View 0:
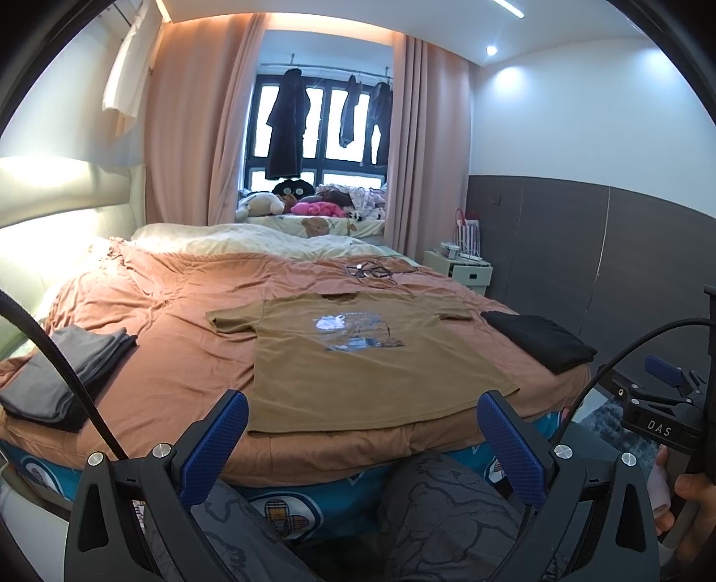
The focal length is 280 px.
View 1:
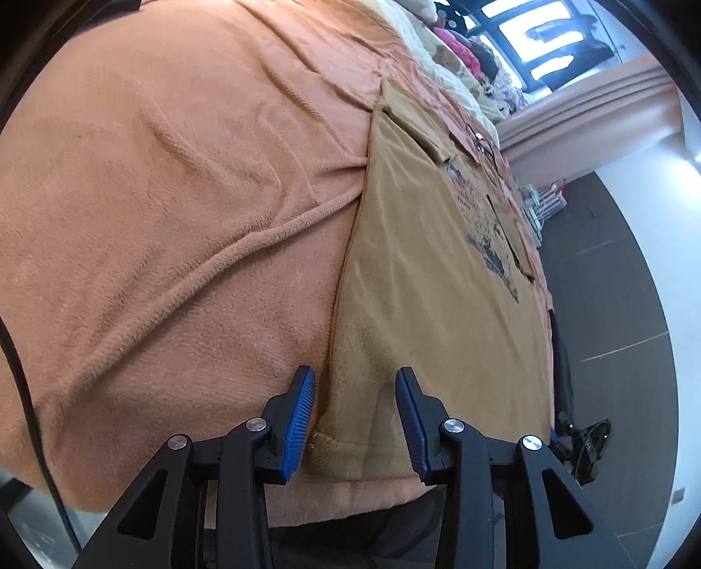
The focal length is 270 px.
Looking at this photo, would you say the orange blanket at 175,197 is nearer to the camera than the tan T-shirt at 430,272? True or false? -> True
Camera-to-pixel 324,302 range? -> 13.4 cm
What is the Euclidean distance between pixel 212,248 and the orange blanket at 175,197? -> 3.2 cm
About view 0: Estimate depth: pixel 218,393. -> 43.3 cm
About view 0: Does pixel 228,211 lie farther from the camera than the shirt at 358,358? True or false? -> True
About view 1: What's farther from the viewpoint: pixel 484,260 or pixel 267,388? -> Pixel 484,260
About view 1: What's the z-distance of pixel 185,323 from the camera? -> 8.8 cm
